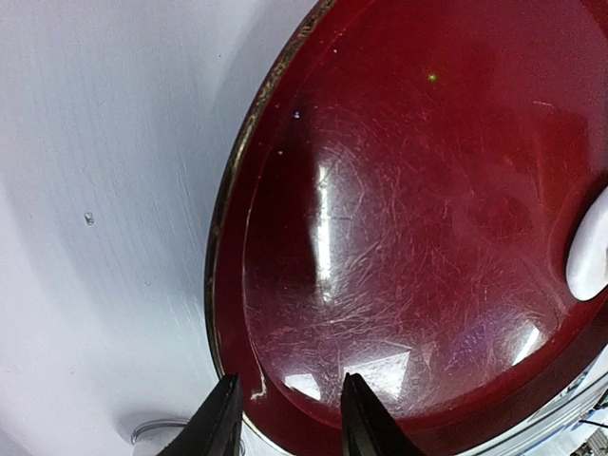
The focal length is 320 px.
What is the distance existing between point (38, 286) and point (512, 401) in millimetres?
309

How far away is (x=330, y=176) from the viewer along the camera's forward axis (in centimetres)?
9.6

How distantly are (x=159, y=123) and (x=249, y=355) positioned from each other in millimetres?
88

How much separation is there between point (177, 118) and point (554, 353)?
287mm

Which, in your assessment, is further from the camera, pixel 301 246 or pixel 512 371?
pixel 512 371

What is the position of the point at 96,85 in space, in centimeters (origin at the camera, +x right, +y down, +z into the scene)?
(-6.0, -4.1, 7.9)

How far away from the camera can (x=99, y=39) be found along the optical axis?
7.3 centimetres

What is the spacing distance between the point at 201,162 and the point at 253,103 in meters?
0.02

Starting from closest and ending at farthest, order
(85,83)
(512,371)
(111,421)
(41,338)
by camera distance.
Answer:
(85,83) < (41,338) < (111,421) < (512,371)

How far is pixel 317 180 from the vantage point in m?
0.10

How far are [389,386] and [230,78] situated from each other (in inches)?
6.09

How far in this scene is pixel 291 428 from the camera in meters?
0.13

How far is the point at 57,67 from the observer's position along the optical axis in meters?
0.07

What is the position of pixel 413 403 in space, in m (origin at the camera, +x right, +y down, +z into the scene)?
(0.069, 0.106, 0.160)

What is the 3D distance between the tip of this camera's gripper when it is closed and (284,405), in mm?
50

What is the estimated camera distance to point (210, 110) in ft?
0.29

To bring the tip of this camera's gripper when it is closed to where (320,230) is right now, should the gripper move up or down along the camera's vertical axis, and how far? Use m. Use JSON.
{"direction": "up", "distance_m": 0.049}

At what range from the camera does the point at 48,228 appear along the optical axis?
0.09 m

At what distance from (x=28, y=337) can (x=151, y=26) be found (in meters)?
0.14

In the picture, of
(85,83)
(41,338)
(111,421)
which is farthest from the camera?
(111,421)

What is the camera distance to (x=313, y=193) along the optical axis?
9.8 cm

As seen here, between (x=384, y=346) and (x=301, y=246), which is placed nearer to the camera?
(x=301, y=246)

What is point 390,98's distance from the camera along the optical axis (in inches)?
3.50

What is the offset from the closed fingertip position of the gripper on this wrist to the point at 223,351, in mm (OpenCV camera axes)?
(-26, -7, 12)

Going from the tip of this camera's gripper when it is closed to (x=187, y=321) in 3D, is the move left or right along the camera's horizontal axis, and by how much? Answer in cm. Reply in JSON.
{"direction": "left", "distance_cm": 4.2}

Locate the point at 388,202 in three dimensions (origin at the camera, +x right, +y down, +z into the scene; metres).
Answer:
(0.030, -0.006, 0.103)

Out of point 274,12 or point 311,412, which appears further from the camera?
point 311,412
